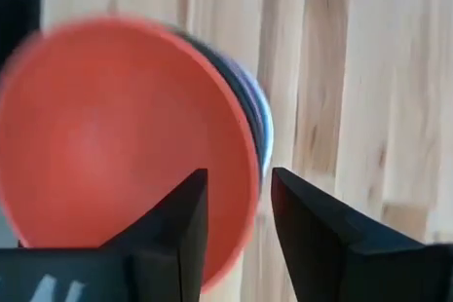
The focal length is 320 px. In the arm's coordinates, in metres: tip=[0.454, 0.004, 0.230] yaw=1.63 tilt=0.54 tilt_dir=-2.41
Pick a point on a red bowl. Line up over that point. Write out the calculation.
Red bowl: pixel (121, 141)
Going straight down, the gripper lands at: (301, 157)
Error right in the image ≈ -0.093 m
Error up in the image ≈ 0.015 m
Image right, in the arm's axes = (cos(yaw), sin(yaw)) = (cos(1.63), sin(1.63)) = (-0.059, 0.998)
Image up, in the arm's axes = (-sin(yaw), cos(yaw)) = (-0.998, -0.059)
Move = error right * image right + error up * image up = -0.093 * (-0.059, 0.998) + 0.015 * (-0.998, -0.059) = (-0.009, -0.094) m
Goal = tip + move = (0.454, 0.004) + (-0.009, -0.094) = (0.445, -0.090) m
Length of the move = sqrt((-0.009)^2 + (-0.094)^2) = 0.094 m
Already lined up (within 0.02 m)? 0.094 >= 0.02, so no
